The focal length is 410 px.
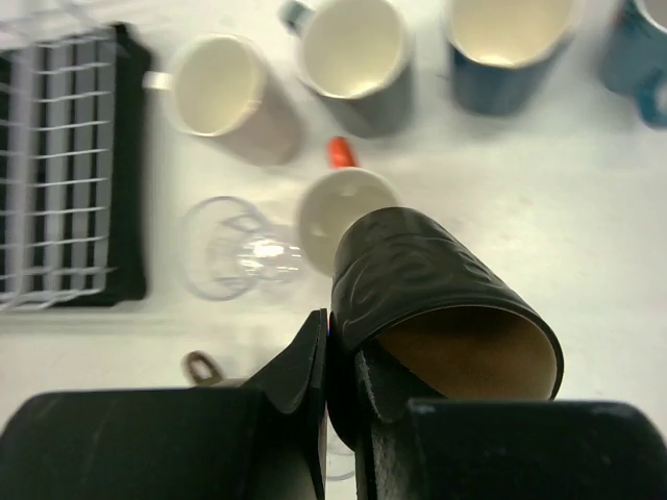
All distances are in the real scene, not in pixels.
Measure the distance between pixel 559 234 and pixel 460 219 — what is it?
0.081 meters

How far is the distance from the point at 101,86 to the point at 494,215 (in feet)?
1.295

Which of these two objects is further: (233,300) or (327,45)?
(233,300)

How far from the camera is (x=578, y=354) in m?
0.328

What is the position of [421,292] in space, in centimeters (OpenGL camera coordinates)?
(2.0, -0.9, -10.3)

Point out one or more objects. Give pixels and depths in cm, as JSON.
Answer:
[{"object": "dark brown cup", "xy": [438, 302], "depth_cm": 9.8}]

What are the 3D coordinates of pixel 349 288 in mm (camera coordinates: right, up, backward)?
(2, -9, -120)

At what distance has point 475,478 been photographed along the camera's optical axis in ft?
0.097

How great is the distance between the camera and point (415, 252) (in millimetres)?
123

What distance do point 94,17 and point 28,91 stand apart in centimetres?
12.3

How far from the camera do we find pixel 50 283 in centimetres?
38.0

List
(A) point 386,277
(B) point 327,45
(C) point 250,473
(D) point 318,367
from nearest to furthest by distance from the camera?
(C) point 250,473
(D) point 318,367
(A) point 386,277
(B) point 327,45

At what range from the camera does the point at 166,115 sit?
0.444m

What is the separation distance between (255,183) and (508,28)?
0.839 feet

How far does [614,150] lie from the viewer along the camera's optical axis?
33.3 centimetres

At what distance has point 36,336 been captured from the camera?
46.5 cm

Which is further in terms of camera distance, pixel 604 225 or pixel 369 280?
pixel 604 225

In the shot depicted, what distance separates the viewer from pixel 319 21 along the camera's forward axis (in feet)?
0.957
